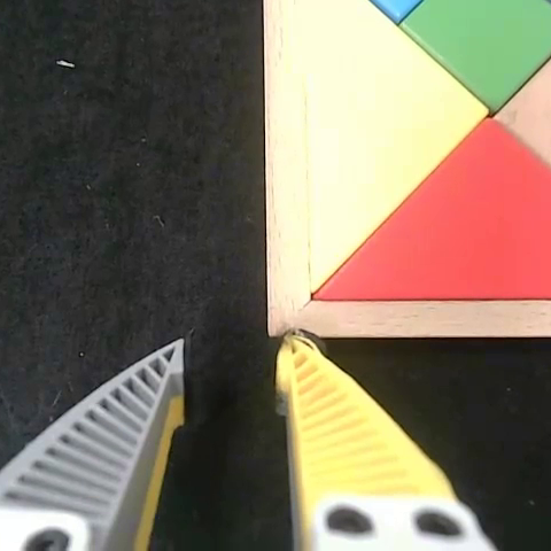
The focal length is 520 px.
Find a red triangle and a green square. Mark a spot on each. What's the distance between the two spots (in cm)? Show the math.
Red triangle: at (493, 229), depth ≈ 13.6 cm
Green square: at (493, 43), depth ≈ 14.3 cm
Gap across the image ≈ 5.1 cm
Depth gap = 14.3 - 13.6 = 0.7 cm
Total distance = √(gap across the image² + depth gap²) = √(5.1² + 0.7²) = 5.1 cm
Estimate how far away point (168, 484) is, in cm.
13.4
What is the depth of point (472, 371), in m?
0.136
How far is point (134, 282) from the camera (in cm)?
13.9
